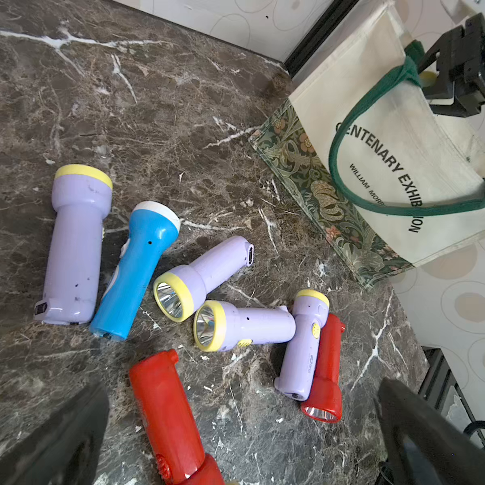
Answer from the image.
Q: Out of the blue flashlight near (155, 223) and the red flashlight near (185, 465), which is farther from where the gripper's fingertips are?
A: the blue flashlight
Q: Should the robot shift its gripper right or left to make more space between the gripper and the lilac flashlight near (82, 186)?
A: right
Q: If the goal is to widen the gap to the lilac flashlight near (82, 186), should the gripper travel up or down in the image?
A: down
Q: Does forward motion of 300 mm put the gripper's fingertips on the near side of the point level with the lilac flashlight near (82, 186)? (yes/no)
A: no
